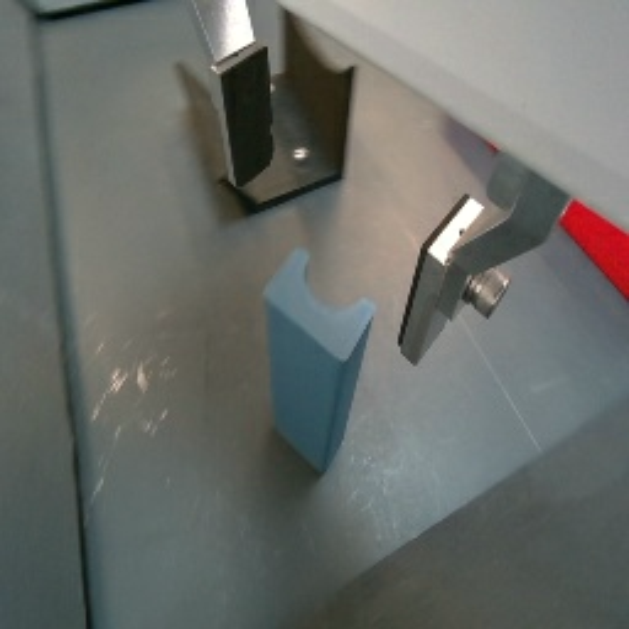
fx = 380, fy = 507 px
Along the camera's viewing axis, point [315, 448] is 8 inches out.
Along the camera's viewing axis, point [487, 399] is 10 inches out.
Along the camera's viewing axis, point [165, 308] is 10 inches out.
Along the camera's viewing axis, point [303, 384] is 7 inches out.
